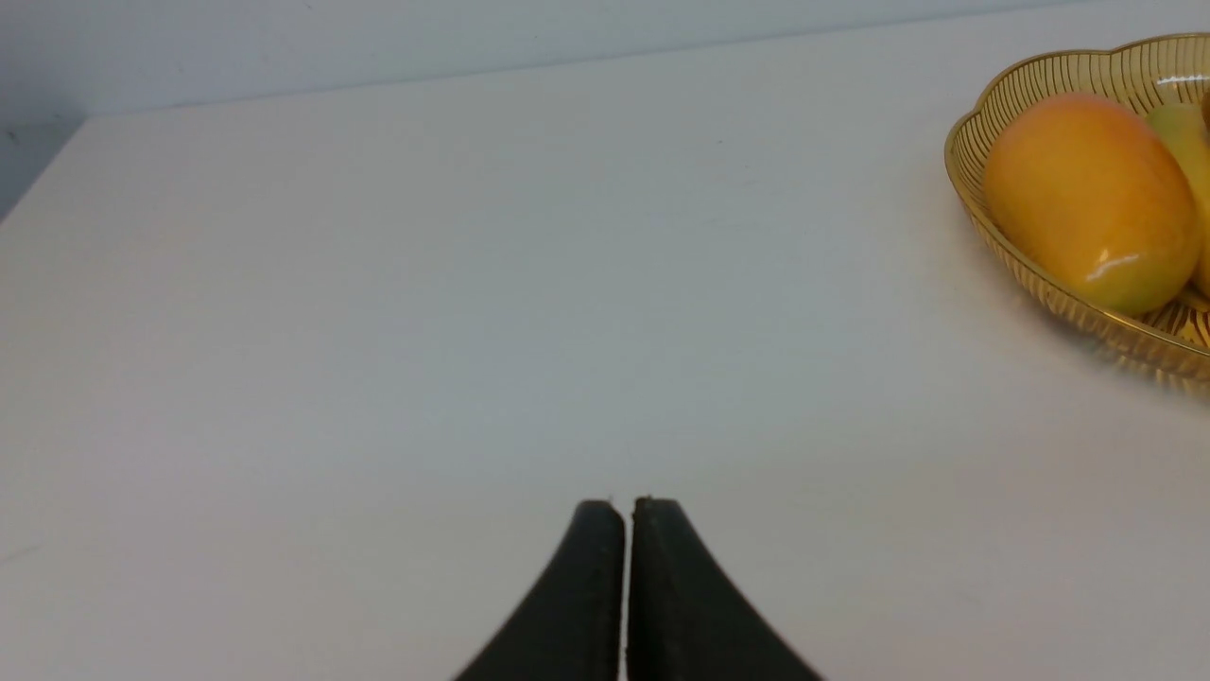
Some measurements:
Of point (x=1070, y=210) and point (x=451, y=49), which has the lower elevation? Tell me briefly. Point (x=451, y=49) is lower.
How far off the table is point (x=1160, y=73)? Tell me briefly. Its height is 3 centimeters.
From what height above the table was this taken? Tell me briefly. It's 23 centimeters up.
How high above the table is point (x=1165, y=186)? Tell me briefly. Its height is 5 centimeters.
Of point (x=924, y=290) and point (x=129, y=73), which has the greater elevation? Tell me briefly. Point (x=129, y=73) is higher.
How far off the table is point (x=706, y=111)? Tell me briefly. It's 0 centimeters up.
